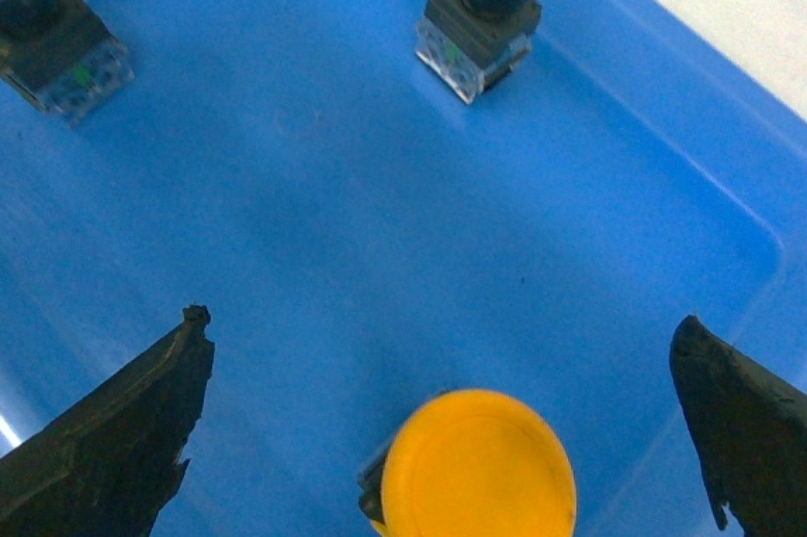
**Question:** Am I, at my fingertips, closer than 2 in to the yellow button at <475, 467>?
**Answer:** Yes

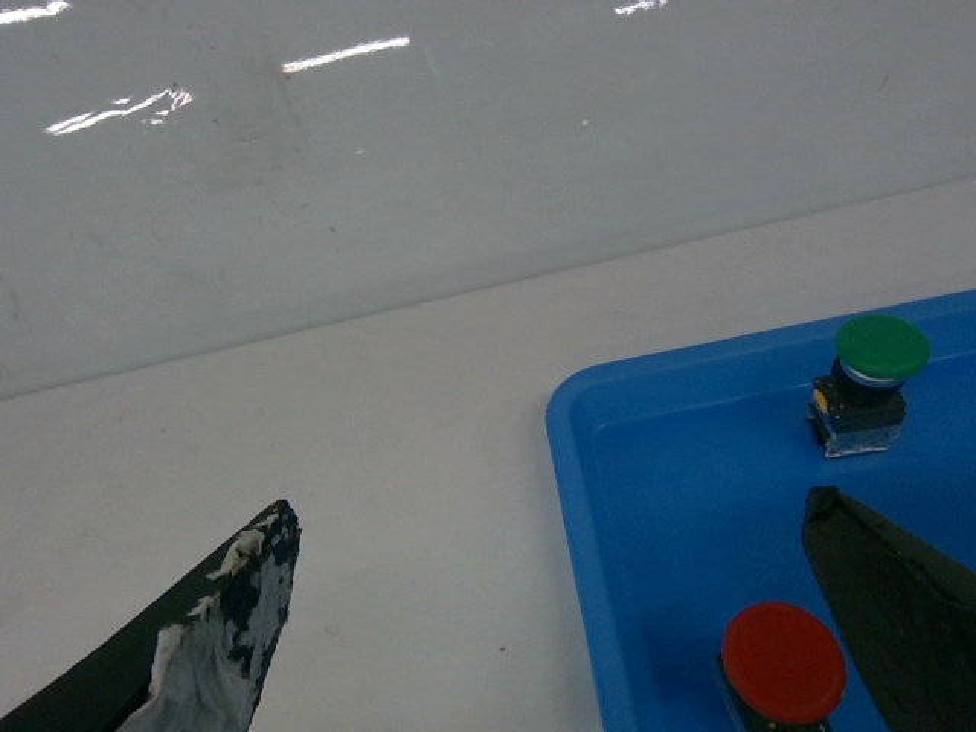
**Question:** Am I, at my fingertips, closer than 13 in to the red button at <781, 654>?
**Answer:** Yes

